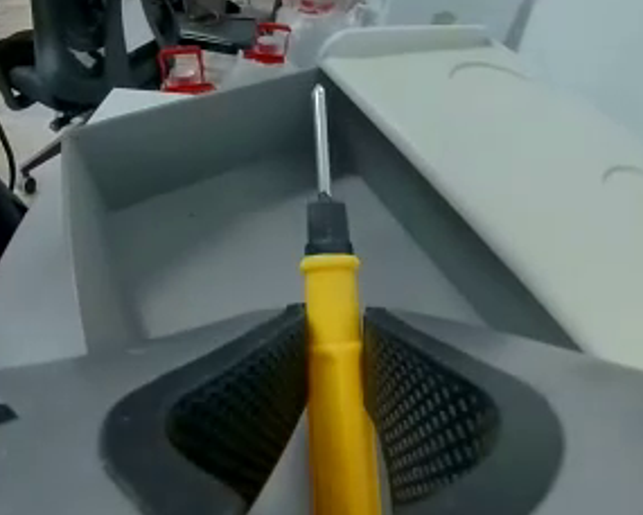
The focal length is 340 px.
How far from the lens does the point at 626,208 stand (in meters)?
0.122

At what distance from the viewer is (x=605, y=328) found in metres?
0.093

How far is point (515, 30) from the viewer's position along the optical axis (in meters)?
0.539

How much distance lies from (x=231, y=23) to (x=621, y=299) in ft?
4.416

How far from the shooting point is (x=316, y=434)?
0.396 feet

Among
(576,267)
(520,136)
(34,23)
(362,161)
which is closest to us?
(576,267)

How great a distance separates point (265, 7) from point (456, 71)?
136.5 cm

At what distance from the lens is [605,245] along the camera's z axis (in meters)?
0.110

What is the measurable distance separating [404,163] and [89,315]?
0.452 ft

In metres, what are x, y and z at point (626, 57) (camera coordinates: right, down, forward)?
(0.443, -0.249, 0.325)

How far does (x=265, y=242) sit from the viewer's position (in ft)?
0.551

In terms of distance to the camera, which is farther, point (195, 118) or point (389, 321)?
point (195, 118)

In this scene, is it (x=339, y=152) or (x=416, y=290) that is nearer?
(x=416, y=290)

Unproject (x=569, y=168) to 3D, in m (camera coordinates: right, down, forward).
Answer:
(0.115, -0.034, 0.132)

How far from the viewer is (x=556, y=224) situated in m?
0.114

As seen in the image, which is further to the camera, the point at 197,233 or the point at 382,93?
the point at 197,233

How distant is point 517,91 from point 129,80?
3.074ft

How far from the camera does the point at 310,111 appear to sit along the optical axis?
0.591ft

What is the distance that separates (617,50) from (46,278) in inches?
26.38

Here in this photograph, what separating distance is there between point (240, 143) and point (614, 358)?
18.4 centimetres

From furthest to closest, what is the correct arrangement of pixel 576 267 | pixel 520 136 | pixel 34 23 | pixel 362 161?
pixel 34 23 → pixel 362 161 → pixel 520 136 → pixel 576 267

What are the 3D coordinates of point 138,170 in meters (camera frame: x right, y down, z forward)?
(-0.091, -0.038, 0.154)

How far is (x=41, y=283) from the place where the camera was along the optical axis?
0.486ft
